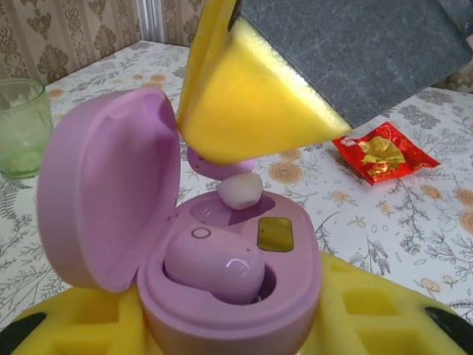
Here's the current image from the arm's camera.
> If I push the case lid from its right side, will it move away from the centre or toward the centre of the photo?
Away from the centre.
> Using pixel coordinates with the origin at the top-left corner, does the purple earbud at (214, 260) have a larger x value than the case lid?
Yes.
